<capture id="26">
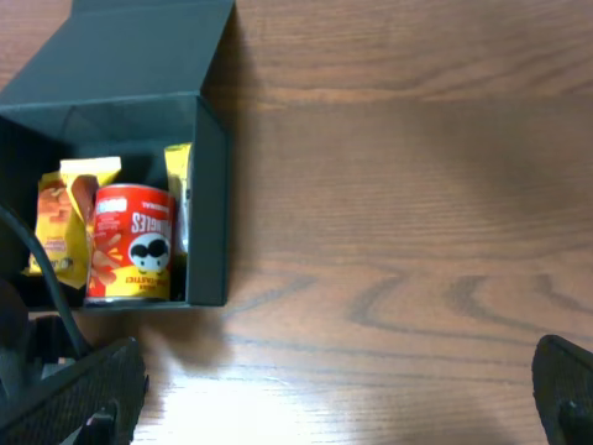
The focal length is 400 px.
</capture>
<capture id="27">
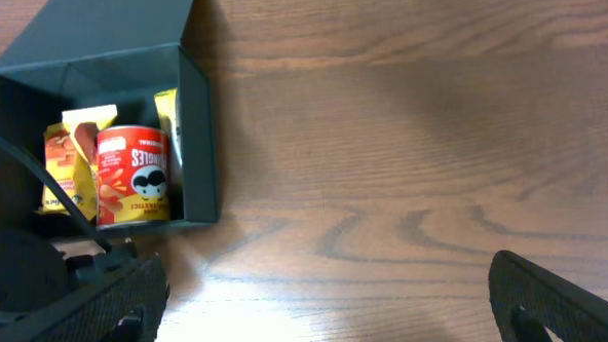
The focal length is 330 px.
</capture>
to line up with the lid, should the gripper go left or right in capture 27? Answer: left
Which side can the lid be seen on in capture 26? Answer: left
